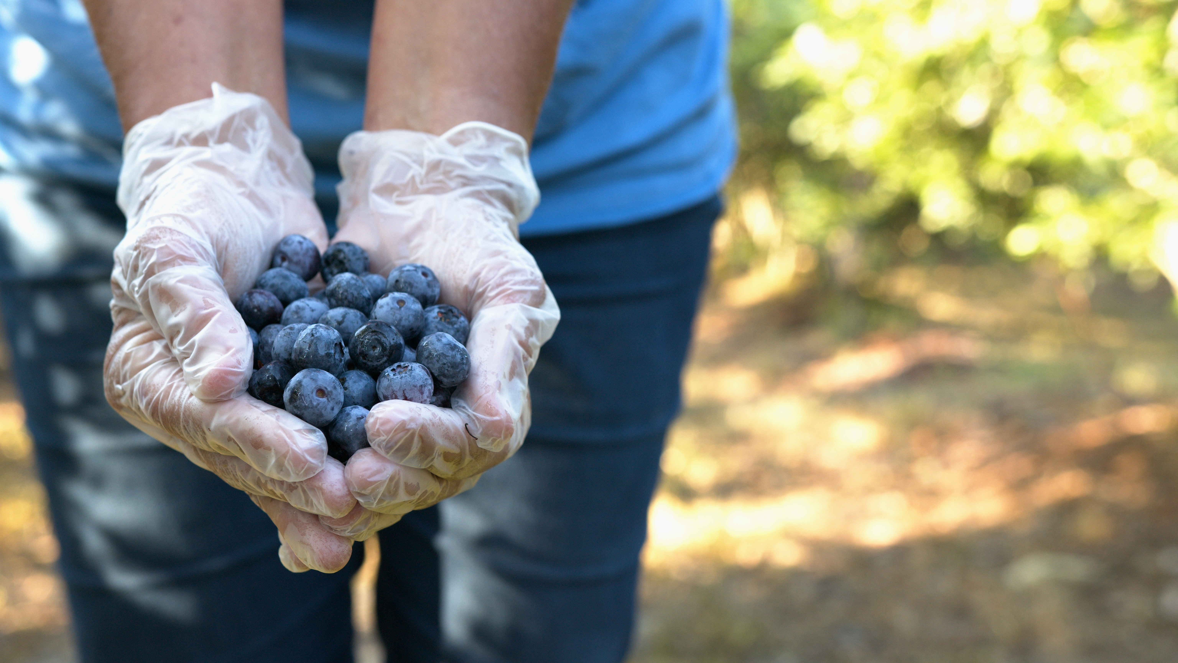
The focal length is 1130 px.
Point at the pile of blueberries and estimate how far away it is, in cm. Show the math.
Pixel: (350, 339)
Edge pixels: (237, 308), (468, 365)
Size in pixels = √((468 - 237)² + (365 - 308)²) = 238 px
Actual size ≈ 7.6 cm
Depth = focal length × actual size / size in pixels = 1130 × 7.6 / 238 = 36.1 cm
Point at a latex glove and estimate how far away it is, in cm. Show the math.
Pixel: (192, 315)
Edge pixels: (182, 106), (288, 566)
Size in pixels = √((288 - 182)² + (566 - 106)²) = 472 px
Actual size ≈ 15.4 cm
Depth = focal length × actual size / size in pixels = 1130 × 15.4 / 472 = 36.9 cm
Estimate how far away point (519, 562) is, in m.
0.489
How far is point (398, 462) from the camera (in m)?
0.341
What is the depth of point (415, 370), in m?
0.352
